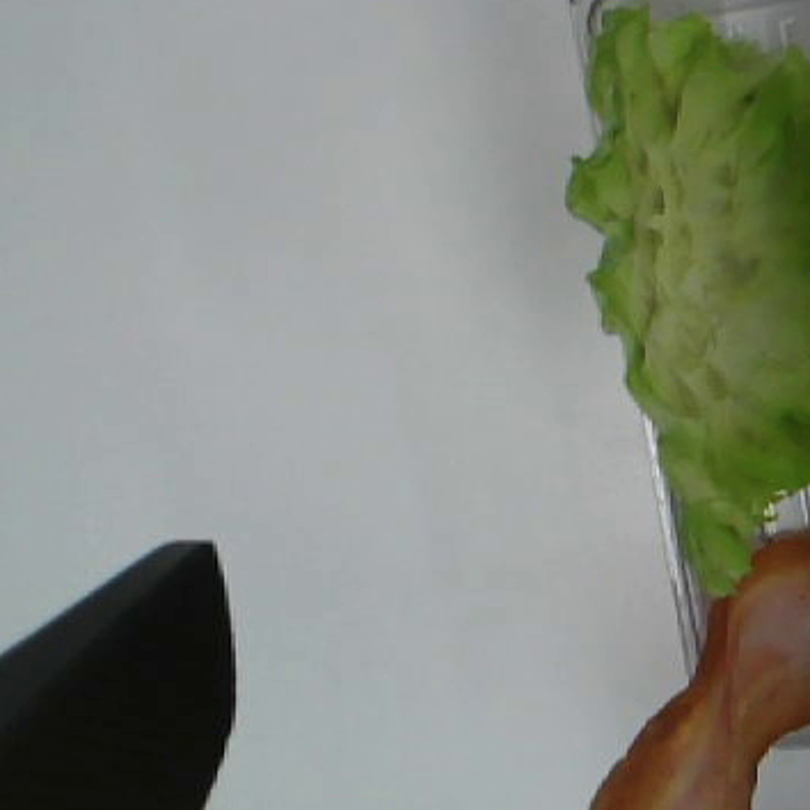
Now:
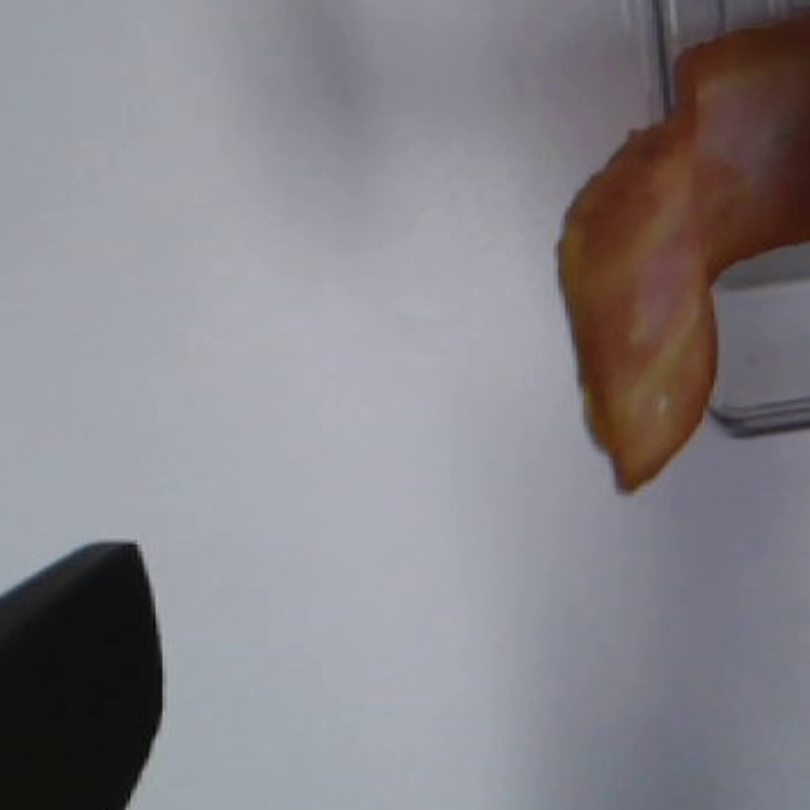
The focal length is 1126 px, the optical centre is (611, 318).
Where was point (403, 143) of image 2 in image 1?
[512, 620]
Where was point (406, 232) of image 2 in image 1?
[513, 690]
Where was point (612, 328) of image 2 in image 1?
out of view
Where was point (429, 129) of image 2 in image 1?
[532, 610]
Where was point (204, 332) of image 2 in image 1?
[353, 766]
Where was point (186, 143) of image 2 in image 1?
[347, 618]
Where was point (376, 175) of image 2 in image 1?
[490, 645]
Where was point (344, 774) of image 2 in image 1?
out of view
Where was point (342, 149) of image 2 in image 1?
[464, 625]
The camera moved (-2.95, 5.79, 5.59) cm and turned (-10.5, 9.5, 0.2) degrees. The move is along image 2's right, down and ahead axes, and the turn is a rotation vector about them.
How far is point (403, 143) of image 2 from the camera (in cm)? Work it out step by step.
Same point in image 1: (512, 620)
Lens distortion: small
Without the rotation = (512, 620) rotated by (10.5, -9.5, -0.2) degrees = (326, 412)
Shift in y = 412 - 143 = 269 px
Pixels from centre = 412 - 318 = 94 px
Depth = (focal length × move down - pixels from centre × move ahead) / shift = (1126 × 5.79 - 94 × 5.59) / 269 = (6519.54 - 525.46) / 269 = 5994.08 / 269 = 22.3 cm
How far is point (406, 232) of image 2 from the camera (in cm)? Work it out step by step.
Same point in image 1: (513, 690)
Lens distortion: small
Without the rotation = (513, 690) rotated by (10.5, -9.5, -0.2) degrees = (329, 479)
Shift in y = 479 - 232 = 247 px
Pixels from centre = 479 - 318 = 161 px
Depth = (focal length × move down - pixels from centre × move ahead) / shift = (1126 × 5.79 - 161 × 5.59) / 247 = (6519.54 - 899.99) / 247 = 5619.55 / 247 = 22.8 cm
